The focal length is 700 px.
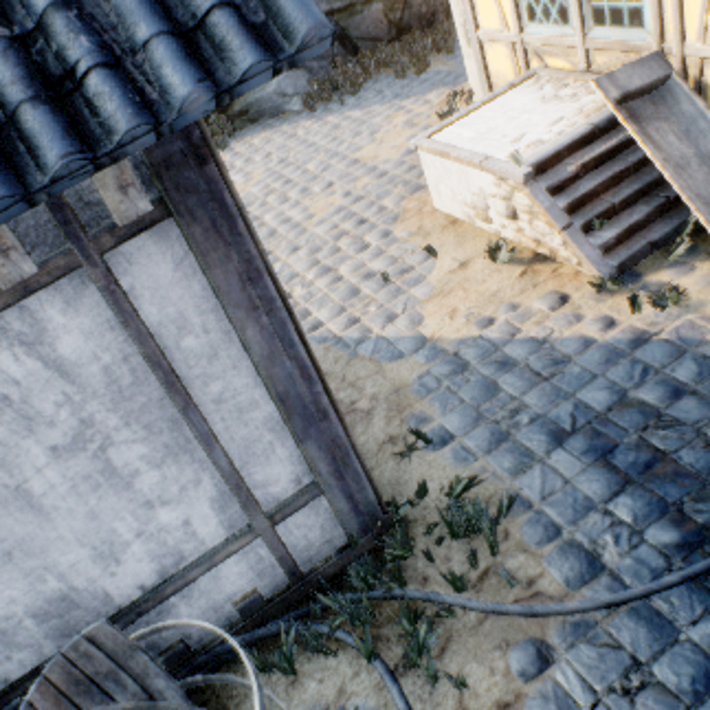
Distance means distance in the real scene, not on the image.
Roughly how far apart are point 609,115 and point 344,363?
3.01m

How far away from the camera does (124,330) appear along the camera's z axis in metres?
2.98

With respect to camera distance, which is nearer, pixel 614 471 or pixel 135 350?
pixel 135 350

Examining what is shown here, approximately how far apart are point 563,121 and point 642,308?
195 centimetres

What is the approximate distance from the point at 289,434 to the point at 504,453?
1.56m

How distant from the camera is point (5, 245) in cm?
249

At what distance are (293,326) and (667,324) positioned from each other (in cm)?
287

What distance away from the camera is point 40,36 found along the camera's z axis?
181cm

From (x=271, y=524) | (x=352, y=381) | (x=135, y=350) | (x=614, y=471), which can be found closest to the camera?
(x=135, y=350)

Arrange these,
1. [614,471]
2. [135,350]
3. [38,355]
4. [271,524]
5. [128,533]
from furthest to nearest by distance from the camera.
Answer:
[614,471], [271,524], [128,533], [135,350], [38,355]

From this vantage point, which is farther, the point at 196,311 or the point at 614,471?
the point at 614,471

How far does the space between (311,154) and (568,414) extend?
6206 millimetres

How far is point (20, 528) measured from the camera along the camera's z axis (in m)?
3.14

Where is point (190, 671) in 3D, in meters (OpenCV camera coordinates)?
(-0.93, 1.75, 3.90)

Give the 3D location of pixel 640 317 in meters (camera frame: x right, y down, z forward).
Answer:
(1.99, -0.27, 5.06)

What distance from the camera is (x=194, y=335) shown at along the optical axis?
3153 millimetres

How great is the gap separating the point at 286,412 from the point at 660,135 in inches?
161

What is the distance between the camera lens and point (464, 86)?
377 inches

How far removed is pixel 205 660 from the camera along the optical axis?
392cm

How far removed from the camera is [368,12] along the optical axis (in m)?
11.4

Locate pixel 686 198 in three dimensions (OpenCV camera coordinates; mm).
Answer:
(2438, -1166, 5334)

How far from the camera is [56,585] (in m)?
3.36

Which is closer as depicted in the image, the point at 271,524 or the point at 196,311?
the point at 196,311
